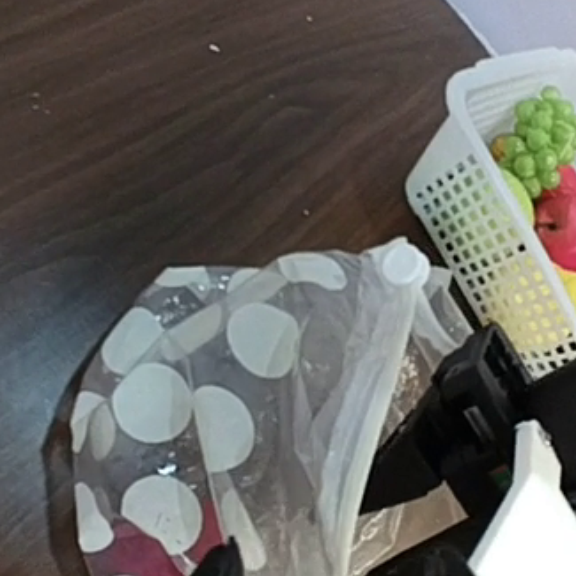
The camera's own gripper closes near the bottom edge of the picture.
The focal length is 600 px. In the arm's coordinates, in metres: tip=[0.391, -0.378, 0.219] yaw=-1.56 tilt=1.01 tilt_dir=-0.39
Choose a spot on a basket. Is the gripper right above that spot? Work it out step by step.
Basket: pixel (459, 197)
Going straight down, the gripper lands at: (104, 539)
Offset right in the picture ≈ 0.187 m
Offset up in the picture ≈ 0.222 m
Picture right, in the arm's axes = (cos(yaw), sin(yaw)) = (cos(-1.56), sin(-1.56)) = (0.011, -1.000)
Picture up, in the arm's axes = (-sin(yaw), cos(yaw)) = (1.000, 0.011)
Move = offset right × picture right + offset up × picture up = 0.187 × (0.011, -1.000) + 0.222 × (1.000, 0.011) = (0.224, -0.185) m
New position = tip + move = (0.391, -0.378) + (0.224, -0.185) = (0.615, -0.563) m
Distance to move = √(0.224² + (-0.185)²) = 0.291 m
Lined up (within 0.02 m)? 0.291 ≥ 0.02, so no
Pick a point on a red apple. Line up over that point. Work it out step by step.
Red apple: pixel (573, 233)
Going straight down, the gripper lands at: (104, 539)
Offset right in the picture ≈ 0.313 m
Offset up in the picture ≈ 0.233 m
Picture right, in the arm's axes = (cos(yaw), sin(yaw)) = (cos(-1.56), sin(-1.56)) = (0.011, -1.000)
Picture up, in the arm's axes = (-sin(yaw), cos(yaw)) = (1.000, 0.011)
Move = offset right × picture right + offset up × picture up = 0.313 × (0.011, -1.000) + 0.233 × (1.000, 0.011) = (0.236, -0.310) m
New position = tip + move = (0.391, -0.378) + (0.236, -0.310) = (0.627, -0.688) m
Distance to move = √(0.236² + (-0.310)²) = 0.390 m
Lined up before moving (within 0.02 m)? 0.390 ≥ 0.02, so no
